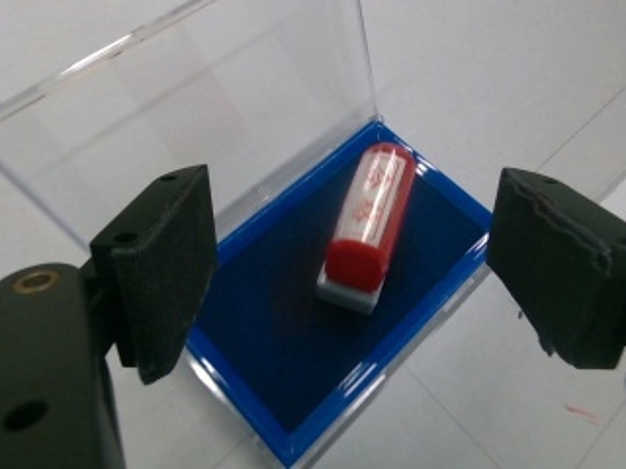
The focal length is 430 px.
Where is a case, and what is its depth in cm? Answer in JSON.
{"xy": [231, 88], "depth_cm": 20.2}
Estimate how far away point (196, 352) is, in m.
0.160
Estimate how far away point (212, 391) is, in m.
0.168
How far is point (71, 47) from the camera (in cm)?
24.0
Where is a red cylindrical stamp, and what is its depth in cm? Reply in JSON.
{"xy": [360, 249], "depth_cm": 13.5}
